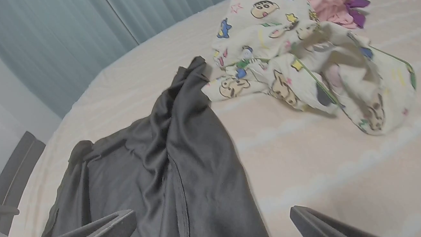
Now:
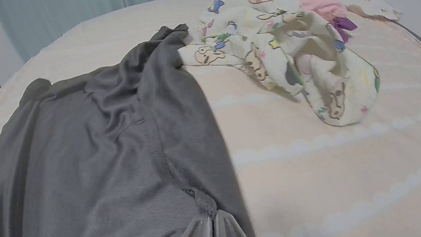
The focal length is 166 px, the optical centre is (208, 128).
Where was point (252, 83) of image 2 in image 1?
[284, 107]
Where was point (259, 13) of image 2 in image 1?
[270, 29]
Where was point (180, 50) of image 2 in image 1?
[203, 89]
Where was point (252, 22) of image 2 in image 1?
[267, 42]
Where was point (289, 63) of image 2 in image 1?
[318, 82]
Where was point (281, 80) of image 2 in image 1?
[314, 102]
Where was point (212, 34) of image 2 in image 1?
[230, 62]
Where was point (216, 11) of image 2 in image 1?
[226, 36]
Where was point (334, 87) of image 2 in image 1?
[370, 100]
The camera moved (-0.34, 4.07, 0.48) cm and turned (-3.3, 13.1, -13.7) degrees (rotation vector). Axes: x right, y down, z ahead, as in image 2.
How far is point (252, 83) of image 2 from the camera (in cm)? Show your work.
In image 1: (284, 107)
Lens distortion: too large to triangulate
Estimated depth ≈ 21.9 cm
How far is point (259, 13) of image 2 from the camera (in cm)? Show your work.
In image 1: (270, 29)
Lens distortion: too large to triangulate
Estimated depth ≈ 22.1 cm
